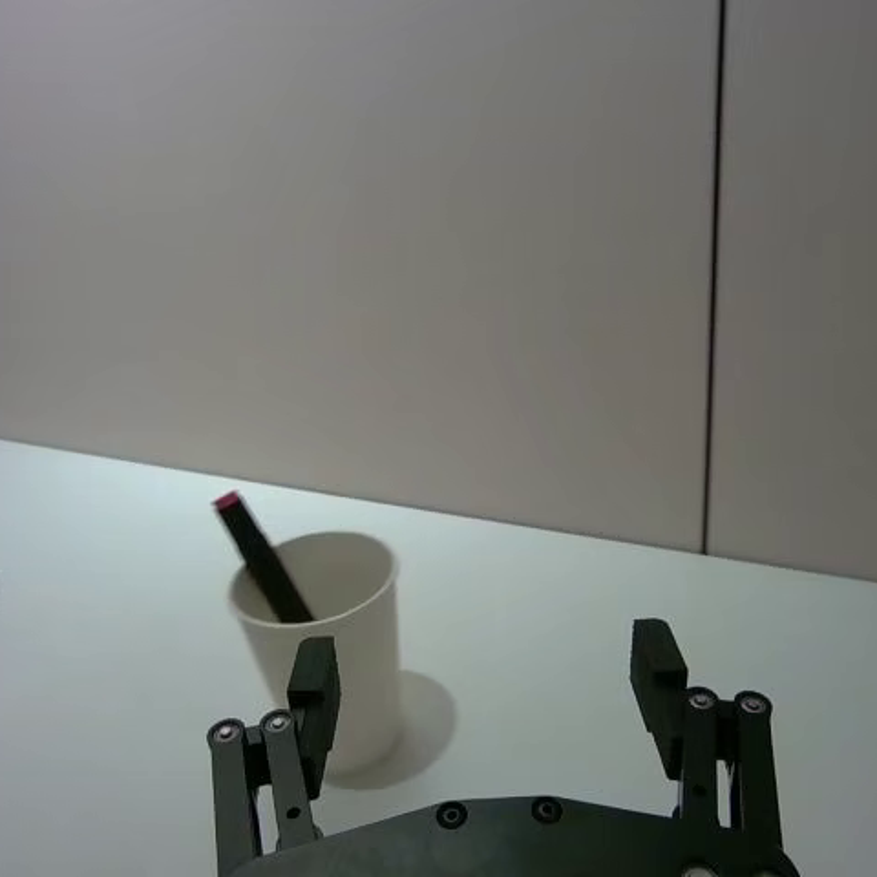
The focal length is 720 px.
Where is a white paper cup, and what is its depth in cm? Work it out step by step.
Position in the image: (344, 574)
Edge pixels: (294, 540), (388, 749)
Size in pixels = sqrt((388 - 294)**2 + (749 - 540)**2) = 229 px
Actual size ~ 12.7 cm
Distance = focal length * actual size / size in pixels = 720 * 12.7 / 229 = 39.9 cm
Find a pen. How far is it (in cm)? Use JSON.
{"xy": [262, 561], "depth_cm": 37.0}
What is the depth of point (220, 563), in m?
0.61
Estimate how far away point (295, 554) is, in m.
0.41
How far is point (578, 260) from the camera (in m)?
0.49
